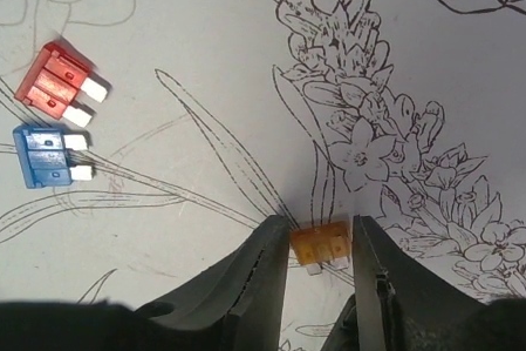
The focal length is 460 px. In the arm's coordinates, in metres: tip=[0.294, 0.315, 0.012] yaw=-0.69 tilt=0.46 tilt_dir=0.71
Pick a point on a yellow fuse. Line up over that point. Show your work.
Yellow fuse: at (325, 243)
Where the gripper would land: (309, 219)
Offset right in the picture ≈ 0.005 m
Offset up in the picture ≈ -0.008 m
Picture right, in the arm's axes = (cos(yaw), sin(yaw)) = (cos(-0.69), sin(-0.69)) = (0.771, -0.637)
Picture up, in the arm's axes = (-sin(yaw), cos(yaw)) = (0.637, 0.771)
Move = offset right * picture right + offset up * picture up = 0.005 * (0.771, -0.637) + (-0.008) * (0.637, 0.771) = (-0.001, -0.009) m
New position = tip + move = (0.294, 0.315) + (-0.001, -0.009) = (0.293, 0.306) m
Distance to move = sqrt((-0.001)^2 + (-0.009)^2) = 0.009 m
Lined up already (within 0.02 m)? 0.009 < 0.02, so yes
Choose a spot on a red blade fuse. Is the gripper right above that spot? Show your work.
Red blade fuse: at (56, 78)
Where the gripper would land: (309, 219)
Offset right in the picture ≈ -0.067 m
Offset up in the picture ≈ 0.050 m
Picture right, in the arm's axes = (cos(yaw), sin(yaw)) = (cos(-0.69), sin(-0.69)) = (0.771, -0.637)
Picture up, in the arm's axes = (-sin(yaw), cos(yaw)) = (0.637, 0.771)
Move = offset right * picture right + offset up * picture up = -0.067 * (0.771, -0.637) + 0.050 * (0.637, 0.771) = (-0.020, 0.081) m
New position = tip + move = (0.294, 0.315) + (-0.020, 0.081) = (0.274, 0.396) m
Distance to move = sqrt((-0.020)^2 + 0.081^2) = 0.083 m
Lined up (within 0.02 m)? 0.083 >= 0.02, so no
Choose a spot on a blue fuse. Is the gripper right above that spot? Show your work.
Blue fuse: at (43, 148)
Where the gripper would land: (309, 219)
Offset right in the picture ≈ -0.076 m
Offset up in the picture ≈ 0.029 m
Picture right, in the arm's axes = (cos(yaw), sin(yaw)) = (cos(-0.69), sin(-0.69)) = (0.771, -0.637)
Picture up, in the arm's axes = (-sin(yaw), cos(yaw)) = (0.637, 0.771)
Move = offset right * picture right + offset up * picture up = -0.076 * (0.771, -0.637) + 0.029 * (0.637, 0.771) = (-0.040, 0.071) m
New position = tip + move = (0.294, 0.315) + (-0.040, 0.071) = (0.254, 0.386) m
Distance to move = sqrt((-0.040)^2 + 0.071^2) = 0.081 m
Lined up (within 0.02 m)? 0.081 >= 0.02, so no
